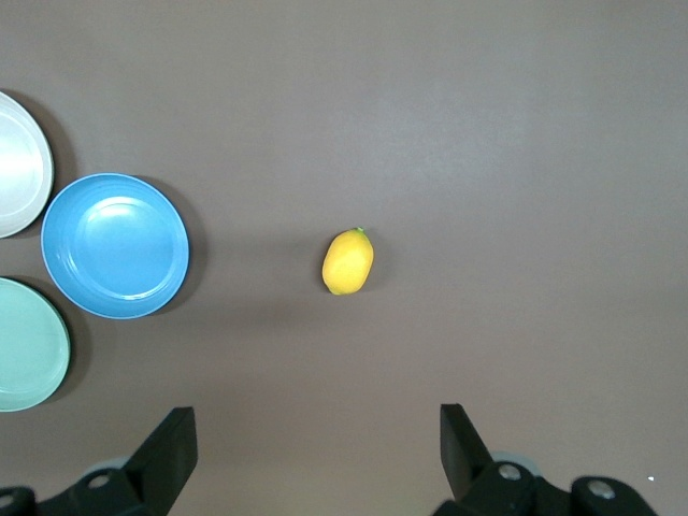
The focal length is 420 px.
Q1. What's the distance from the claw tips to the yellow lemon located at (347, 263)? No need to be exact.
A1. Something like 37 cm.

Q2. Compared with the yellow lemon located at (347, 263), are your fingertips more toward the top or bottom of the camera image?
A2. The fingertips are nearer the bottom of the camera image than the yellow lemon located at (347, 263).

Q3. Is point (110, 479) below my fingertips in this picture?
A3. Yes.

